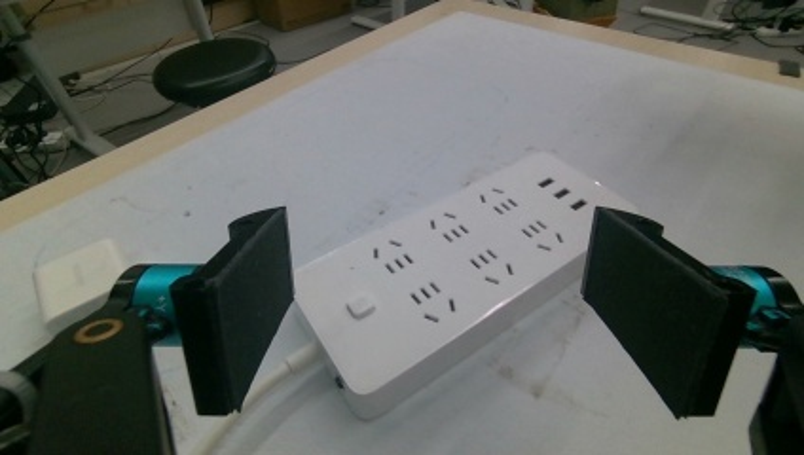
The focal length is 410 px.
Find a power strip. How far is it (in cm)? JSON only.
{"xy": [408, 298], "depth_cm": 22.0}
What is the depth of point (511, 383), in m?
0.216
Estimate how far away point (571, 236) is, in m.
0.251
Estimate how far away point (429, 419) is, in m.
0.204
